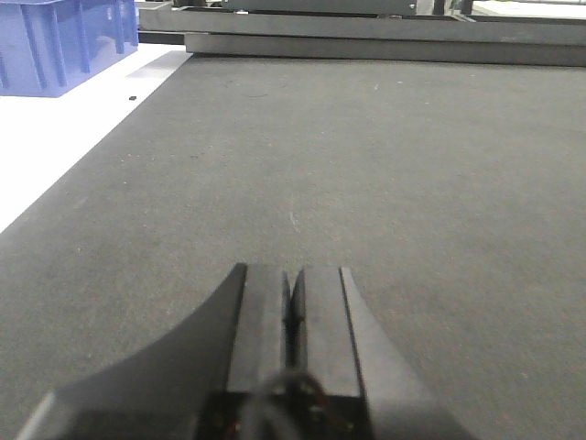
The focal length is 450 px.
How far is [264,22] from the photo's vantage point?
1.200 metres

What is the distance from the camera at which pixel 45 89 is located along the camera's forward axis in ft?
2.572

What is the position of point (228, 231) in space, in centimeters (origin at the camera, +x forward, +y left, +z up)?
(37.6, 4.5, -2.6)

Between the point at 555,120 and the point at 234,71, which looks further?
the point at 234,71

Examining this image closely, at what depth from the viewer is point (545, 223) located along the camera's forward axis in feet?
1.299

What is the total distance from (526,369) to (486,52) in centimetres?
116.4

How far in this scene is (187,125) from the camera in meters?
0.614

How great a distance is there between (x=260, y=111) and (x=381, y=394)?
0.624 m

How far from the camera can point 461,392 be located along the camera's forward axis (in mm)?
238

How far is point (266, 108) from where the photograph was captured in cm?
68.9

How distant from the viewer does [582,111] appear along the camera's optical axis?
700 millimetres

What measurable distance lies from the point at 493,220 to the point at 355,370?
36.3 centimetres

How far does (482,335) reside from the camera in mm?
277

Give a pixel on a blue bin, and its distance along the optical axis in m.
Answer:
[59, 41], 0.779 m

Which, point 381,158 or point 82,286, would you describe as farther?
point 381,158

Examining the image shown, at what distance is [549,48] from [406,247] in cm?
109.0

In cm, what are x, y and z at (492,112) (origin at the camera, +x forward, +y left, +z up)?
(68.4, -31.5, 13.2)

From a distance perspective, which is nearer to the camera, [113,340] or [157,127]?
[113,340]
